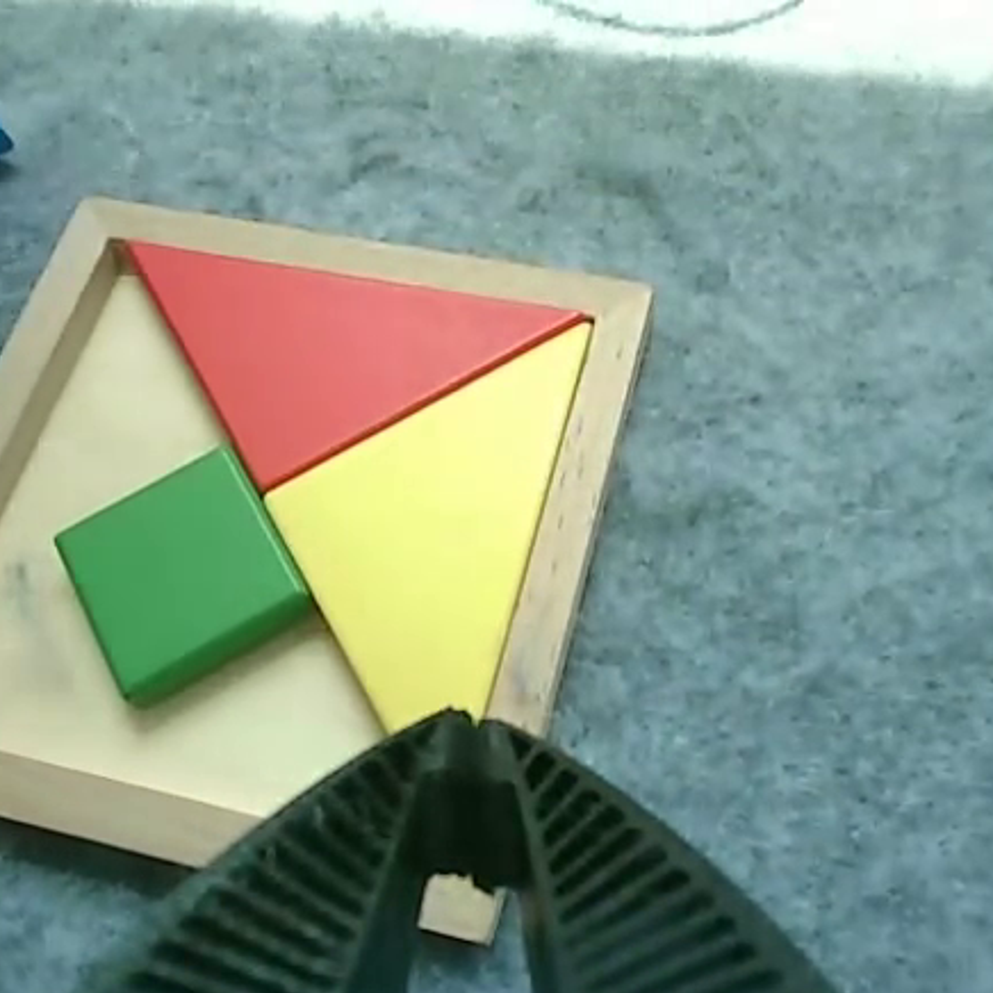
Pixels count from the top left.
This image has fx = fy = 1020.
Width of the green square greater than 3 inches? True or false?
false
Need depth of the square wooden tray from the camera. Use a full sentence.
Seen from the camera, the square wooden tray lies at a depth of 7.2 inches.
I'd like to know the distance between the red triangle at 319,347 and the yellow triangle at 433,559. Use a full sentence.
A string stretched from the red triangle at 319,347 to the yellow triangle at 433,559 would measure 2.0 inches.
